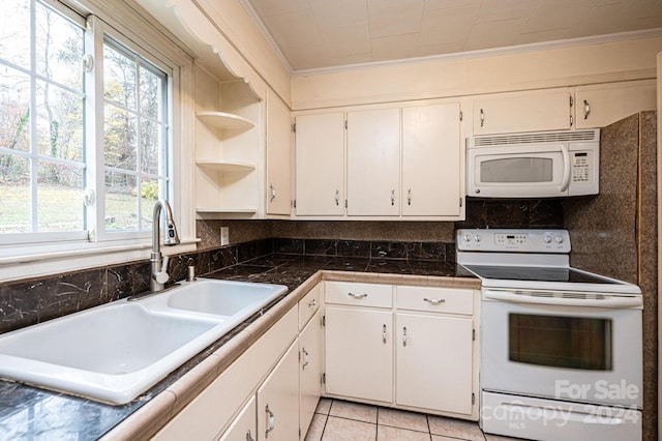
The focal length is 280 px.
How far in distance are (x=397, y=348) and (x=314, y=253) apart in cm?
103

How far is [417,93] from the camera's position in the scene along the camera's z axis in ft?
6.40

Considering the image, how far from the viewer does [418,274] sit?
165cm

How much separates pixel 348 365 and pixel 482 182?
1.45 m

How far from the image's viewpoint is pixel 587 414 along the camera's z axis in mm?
1429

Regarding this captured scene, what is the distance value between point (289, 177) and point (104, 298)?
4.32 ft

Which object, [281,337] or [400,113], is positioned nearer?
[281,337]

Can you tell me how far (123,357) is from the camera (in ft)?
3.20

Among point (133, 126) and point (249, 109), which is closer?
point (133, 126)

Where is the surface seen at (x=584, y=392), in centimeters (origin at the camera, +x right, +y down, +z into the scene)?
(131, 89, 143)

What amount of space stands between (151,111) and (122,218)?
0.55 meters

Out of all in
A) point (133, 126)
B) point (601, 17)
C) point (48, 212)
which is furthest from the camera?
point (601, 17)

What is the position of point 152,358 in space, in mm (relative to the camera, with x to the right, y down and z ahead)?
(-630, 488, 985)

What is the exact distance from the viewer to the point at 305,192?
6.98ft

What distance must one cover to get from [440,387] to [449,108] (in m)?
1.76

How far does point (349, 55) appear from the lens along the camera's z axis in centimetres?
192

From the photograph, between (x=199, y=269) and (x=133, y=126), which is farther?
(x=199, y=269)

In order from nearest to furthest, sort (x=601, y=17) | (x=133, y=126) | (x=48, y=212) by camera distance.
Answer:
(x=48, y=212) → (x=133, y=126) → (x=601, y=17)

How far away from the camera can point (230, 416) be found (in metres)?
0.74

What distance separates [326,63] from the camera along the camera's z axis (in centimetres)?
203

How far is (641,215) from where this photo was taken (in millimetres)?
1354

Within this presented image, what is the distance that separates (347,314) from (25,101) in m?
1.66

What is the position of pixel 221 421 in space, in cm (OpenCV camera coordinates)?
(-28, 51, 71)
